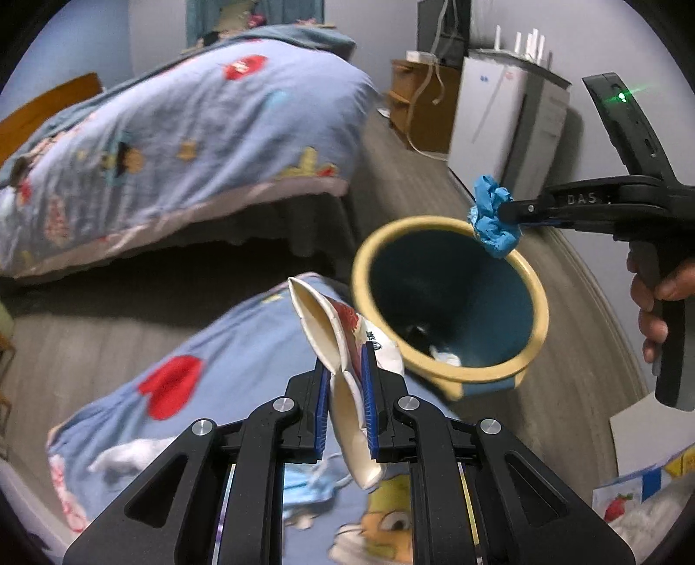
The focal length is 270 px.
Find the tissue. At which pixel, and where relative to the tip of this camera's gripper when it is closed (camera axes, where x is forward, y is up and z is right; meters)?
(493,220), offset (0.076, 0.094, 0.129)

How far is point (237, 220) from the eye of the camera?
0.469m

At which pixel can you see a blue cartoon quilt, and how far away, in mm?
(174, 131), 337 mm

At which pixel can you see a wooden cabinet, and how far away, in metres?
(421, 109), 1.073 metres

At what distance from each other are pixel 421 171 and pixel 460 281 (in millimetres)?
839

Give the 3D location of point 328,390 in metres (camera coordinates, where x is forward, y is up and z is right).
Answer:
(0.088, -0.036, -0.007)

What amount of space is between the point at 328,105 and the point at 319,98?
0.060ft

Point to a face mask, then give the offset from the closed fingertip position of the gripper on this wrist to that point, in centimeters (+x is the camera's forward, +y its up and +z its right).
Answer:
[313,487], offset (3.5, -12.2, -2.7)

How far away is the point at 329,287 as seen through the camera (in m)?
0.344

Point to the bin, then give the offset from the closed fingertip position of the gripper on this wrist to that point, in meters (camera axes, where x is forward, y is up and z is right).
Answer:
[534,304], offset (0.163, 0.011, 0.250)

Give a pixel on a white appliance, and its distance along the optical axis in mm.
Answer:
(504, 109), 566 mm

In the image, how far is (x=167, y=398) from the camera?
225 millimetres

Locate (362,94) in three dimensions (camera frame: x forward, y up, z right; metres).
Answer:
(0.310, 0.275, 0.021)

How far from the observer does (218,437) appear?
60 millimetres

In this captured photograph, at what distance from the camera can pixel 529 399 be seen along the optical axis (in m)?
0.447

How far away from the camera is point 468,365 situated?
46.2cm

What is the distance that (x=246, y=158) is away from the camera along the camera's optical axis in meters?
0.317

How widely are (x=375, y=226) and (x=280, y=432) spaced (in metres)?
0.785

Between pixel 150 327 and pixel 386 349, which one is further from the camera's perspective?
pixel 150 327

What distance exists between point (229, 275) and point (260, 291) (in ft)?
0.373

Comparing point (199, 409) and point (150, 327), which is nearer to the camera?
point (199, 409)

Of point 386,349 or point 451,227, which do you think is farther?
point 451,227

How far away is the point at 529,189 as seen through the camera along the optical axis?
73.7 centimetres
